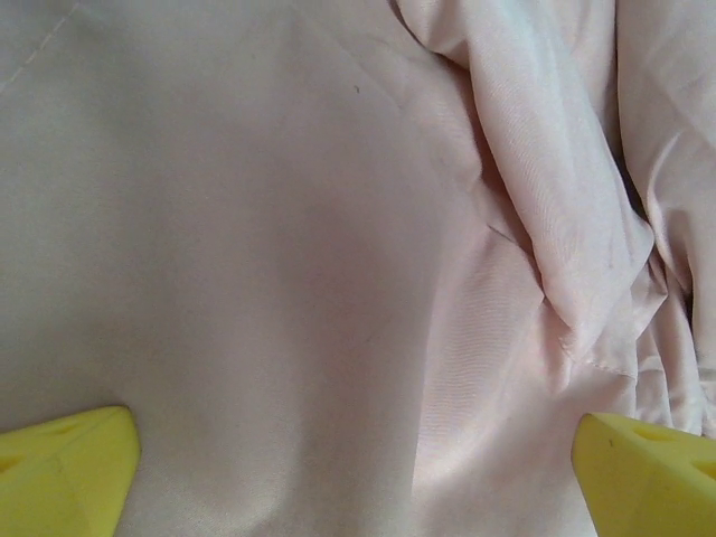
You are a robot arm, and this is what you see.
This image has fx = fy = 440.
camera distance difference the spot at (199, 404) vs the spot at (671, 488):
4 cm
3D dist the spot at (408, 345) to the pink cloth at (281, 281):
5 cm
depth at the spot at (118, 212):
10 cm
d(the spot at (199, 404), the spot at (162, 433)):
1 cm
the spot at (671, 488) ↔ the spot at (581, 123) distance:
13 cm
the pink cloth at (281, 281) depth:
12 cm
